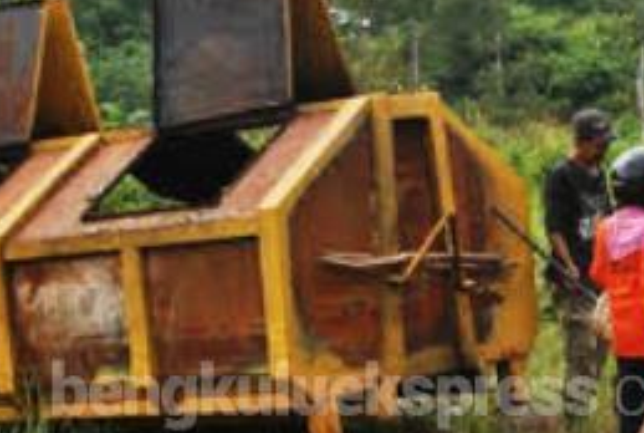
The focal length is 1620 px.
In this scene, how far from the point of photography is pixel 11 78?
8584 mm

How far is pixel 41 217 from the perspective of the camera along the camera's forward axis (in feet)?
24.5

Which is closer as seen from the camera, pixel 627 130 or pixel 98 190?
pixel 98 190

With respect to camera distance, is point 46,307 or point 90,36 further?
point 90,36

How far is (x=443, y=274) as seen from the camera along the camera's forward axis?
754 centimetres

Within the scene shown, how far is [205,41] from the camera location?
778cm

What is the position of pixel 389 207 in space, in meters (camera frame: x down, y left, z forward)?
(-0.04, -0.30, 7.27)

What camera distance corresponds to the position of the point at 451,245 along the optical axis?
7.47 m

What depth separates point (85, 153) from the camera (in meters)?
7.96

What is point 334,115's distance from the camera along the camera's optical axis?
7248mm

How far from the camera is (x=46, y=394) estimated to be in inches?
289

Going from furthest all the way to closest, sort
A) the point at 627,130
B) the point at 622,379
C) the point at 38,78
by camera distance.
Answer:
the point at 627,130, the point at 38,78, the point at 622,379

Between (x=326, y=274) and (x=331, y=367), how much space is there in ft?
1.28

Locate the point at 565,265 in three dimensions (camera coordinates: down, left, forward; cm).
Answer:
(23, -114, 755)

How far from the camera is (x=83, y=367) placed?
7.22 meters

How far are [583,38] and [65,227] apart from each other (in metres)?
29.8

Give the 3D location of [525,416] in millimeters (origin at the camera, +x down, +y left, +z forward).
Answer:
(932, -949, 7471)

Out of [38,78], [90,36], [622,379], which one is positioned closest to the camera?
[622,379]

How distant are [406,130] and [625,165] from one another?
147cm

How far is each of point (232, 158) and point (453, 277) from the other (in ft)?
6.14

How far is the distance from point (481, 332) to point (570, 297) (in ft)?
1.51

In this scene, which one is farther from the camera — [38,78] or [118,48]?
[118,48]

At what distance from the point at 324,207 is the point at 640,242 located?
1.40 meters
